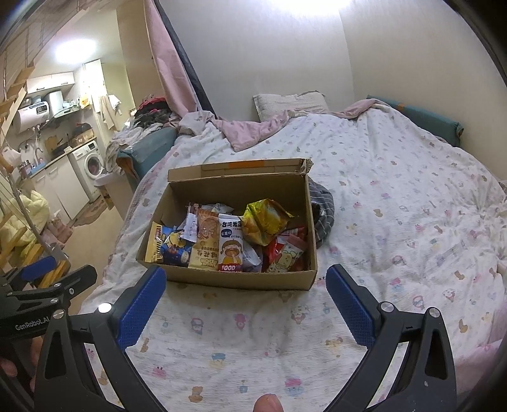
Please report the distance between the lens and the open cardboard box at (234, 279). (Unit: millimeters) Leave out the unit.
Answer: 267
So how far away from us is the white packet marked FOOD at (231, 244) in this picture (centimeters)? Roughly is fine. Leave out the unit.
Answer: 29
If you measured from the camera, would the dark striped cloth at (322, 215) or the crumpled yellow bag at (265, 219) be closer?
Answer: crumpled yellow bag
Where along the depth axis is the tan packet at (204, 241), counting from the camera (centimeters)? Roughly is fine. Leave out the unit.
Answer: 31
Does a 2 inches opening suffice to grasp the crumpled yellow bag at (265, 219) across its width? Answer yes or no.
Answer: no
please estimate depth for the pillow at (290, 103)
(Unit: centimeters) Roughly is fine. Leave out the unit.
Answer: 141
